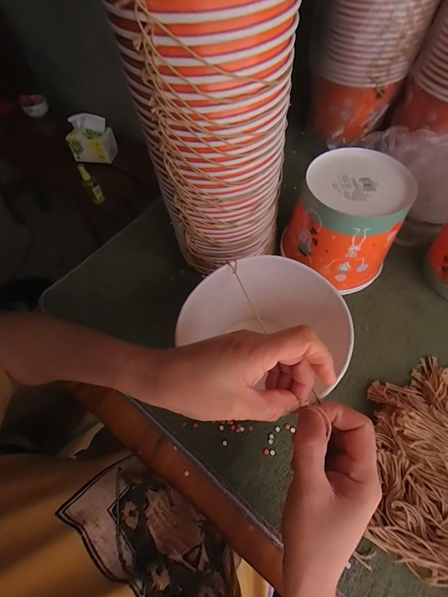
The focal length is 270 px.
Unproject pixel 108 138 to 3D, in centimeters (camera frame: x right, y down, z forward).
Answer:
(-39.9, -55.4, 93.2)

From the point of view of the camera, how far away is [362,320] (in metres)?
0.398

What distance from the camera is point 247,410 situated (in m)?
0.188

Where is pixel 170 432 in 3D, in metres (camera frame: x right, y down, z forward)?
(-0.069, 0.173, 0.347)

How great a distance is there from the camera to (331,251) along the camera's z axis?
1.175 ft

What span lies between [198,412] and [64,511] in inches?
4.75

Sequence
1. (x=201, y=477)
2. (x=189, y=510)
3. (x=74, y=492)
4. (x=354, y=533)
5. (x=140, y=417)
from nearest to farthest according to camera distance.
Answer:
(x=354, y=533) < (x=74, y=492) < (x=189, y=510) < (x=201, y=477) < (x=140, y=417)

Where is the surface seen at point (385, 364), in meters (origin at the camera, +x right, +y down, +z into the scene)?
(0.220, 0.090, 0.366)

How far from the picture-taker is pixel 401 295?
410 mm

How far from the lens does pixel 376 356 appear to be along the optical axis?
1.224 ft

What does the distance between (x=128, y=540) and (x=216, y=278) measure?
235mm

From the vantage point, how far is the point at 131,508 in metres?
0.227

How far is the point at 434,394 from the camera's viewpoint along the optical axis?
1.069ft

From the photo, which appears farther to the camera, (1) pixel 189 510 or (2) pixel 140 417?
(2) pixel 140 417

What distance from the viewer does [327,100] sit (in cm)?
51.5

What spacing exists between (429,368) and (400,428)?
0.349ft

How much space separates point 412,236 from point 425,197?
60mm

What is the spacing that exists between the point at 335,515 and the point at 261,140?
1.060 ft

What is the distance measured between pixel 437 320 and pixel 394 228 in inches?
6.38

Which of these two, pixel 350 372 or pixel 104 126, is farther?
pixel 104 126

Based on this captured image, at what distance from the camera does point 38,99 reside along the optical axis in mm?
1148

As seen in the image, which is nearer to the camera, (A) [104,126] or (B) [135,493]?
(B) [135,493]

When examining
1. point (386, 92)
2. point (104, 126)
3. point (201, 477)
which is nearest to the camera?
point (201, 477)
